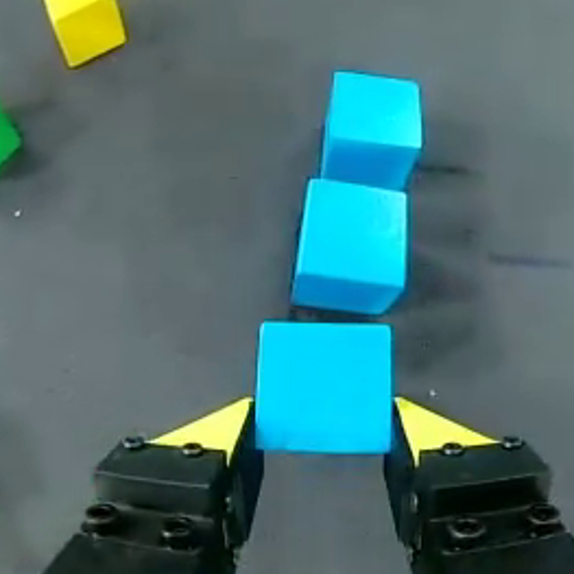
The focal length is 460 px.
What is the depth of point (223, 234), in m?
0.154
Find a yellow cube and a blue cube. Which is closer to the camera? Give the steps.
Yellow cube: pixel (86, 14), depth ≈ 16.0 cm
Blue cube: pixel (321, 400), depth ≈ 9.6 cm
Depths: 9.6 < 16.0
Answer: blue cube
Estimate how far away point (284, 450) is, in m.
0.091
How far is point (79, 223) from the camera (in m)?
0.148
